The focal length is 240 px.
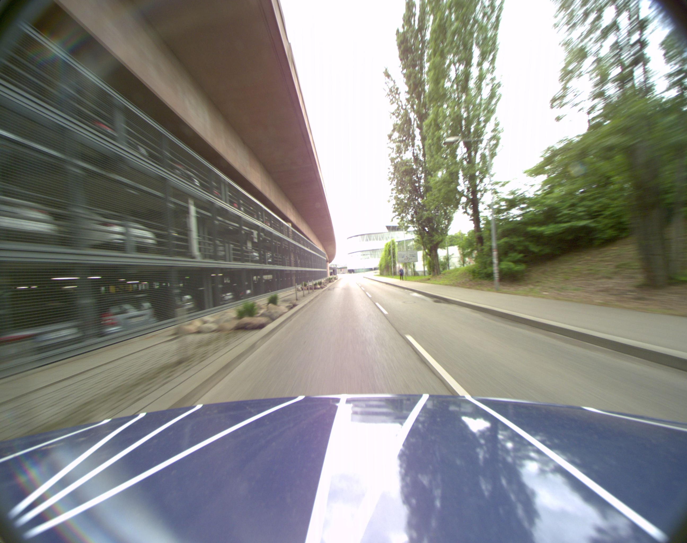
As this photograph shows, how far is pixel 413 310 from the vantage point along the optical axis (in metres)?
10.1

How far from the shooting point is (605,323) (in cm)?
603

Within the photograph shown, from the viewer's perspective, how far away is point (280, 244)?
18.6 meters

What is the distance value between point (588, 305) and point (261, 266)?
14.8m

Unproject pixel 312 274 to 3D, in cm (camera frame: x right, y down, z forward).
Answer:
(-449, 5, 3309)

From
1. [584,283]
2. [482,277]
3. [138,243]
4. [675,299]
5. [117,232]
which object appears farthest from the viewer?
[482,277]

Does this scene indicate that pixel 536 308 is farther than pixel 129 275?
Yes

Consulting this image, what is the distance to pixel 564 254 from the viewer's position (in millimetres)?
13825

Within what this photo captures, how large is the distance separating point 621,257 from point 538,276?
3384mm

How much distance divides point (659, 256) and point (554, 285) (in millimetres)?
4264

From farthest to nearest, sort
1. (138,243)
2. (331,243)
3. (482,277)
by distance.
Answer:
(331,243) → (482,277) → (138,243)

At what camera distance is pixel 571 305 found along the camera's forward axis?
8.59 metres

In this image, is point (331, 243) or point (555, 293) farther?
point (331, 243)

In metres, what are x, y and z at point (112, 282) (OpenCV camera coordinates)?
(-5.16, 0.19, 5.36)

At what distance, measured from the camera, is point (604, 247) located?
38.9 ft

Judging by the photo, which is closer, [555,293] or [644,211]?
[644,211]

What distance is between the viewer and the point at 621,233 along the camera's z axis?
11659 mm

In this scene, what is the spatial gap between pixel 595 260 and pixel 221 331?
16235 millimetres

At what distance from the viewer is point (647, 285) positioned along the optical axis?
7885 millimetres

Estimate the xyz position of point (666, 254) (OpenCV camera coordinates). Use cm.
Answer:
(1023, -61, 766)

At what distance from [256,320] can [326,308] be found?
4363mm

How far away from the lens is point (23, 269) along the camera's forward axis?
12.8 feet

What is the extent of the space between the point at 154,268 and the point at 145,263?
0.28 metres
